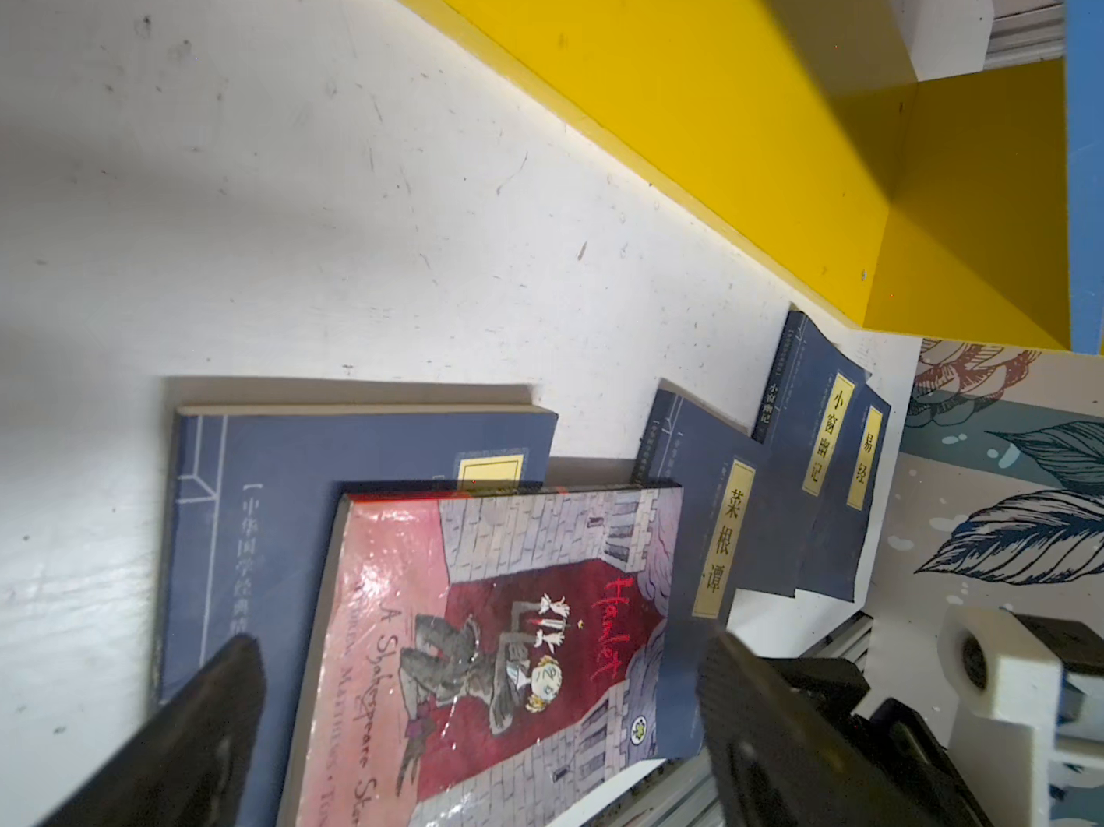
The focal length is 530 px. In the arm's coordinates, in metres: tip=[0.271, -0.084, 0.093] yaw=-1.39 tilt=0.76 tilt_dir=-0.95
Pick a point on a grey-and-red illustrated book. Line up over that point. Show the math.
Grey-and-red illustrated book: pixel (504, 631)
Where the gripper would land: (307, 517)
Error right in the picture: about 0.073 m
Error up in the picture: about -0.064 m
Picture right, in the arm's axes = (cos(yaw), sin(yaw)) = (cos(-1.39), sin(-1.39)) = (0.180, -0.984)
Picture up, in the arm's axes = (-sin(yaw), cos(yaw)) = (0.984, 0.180)
Move = error right * picture right + error up * picture up = 0.073 * (0.180, -0.984) + (-0.064) * (0.984, 0.180) = (-0.050, -0.083) m
Target = tip + move = (0.271, -0.084) + (-0.050, -0.083) = (0.221, -0.167) m
Length of the move = sqrt((-0.050)^2 + (-0.083)^2) = 0.097 m
Lined up to begin with (within 0.02 m)? 0.097 >= 0.02, so no
